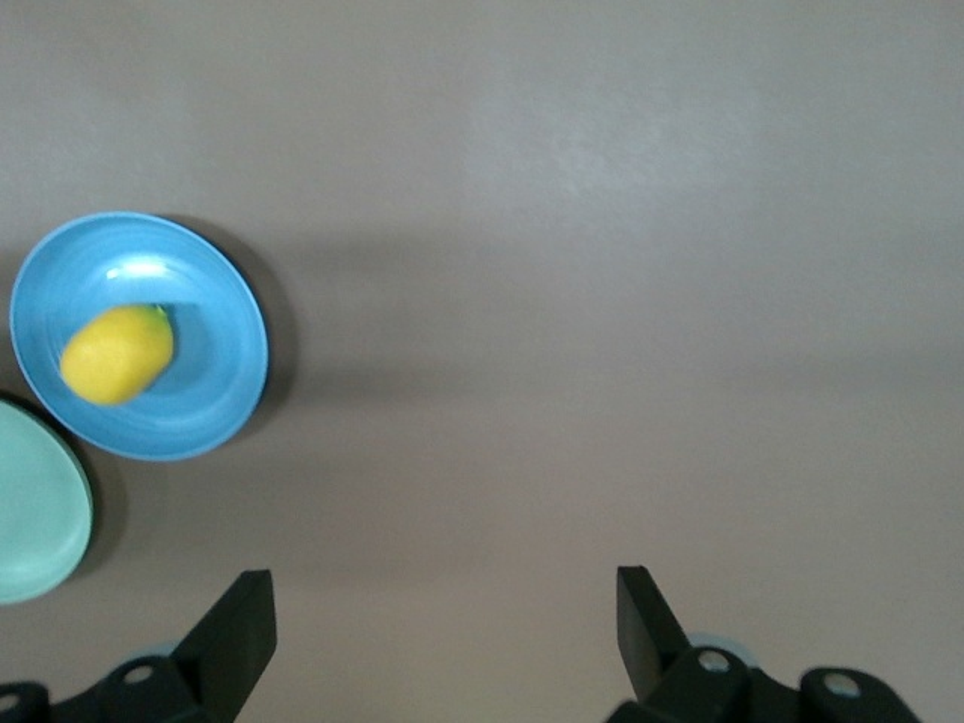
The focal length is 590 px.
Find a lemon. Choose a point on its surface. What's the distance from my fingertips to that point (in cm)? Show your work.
Where the fingertips would meet: at (447, 576), depth ≈ 16.4 cm
Lemon: at (116, 356), depth ≈ 42.3 cm
Forward = object depth - fingertip depth = 42.3 - 16.4 = 25.9 cm
Right of the fingertips ≈ -25.9 cm
Down from the fingertips ≈ -6.5 cm
Straight-line distance = √(forward² + right² + down²) = √(25.9² + (-25.9)² + (-6.5)²) = 37.2 cm
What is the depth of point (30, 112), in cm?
43.5
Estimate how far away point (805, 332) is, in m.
0.474
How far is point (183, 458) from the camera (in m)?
0.480
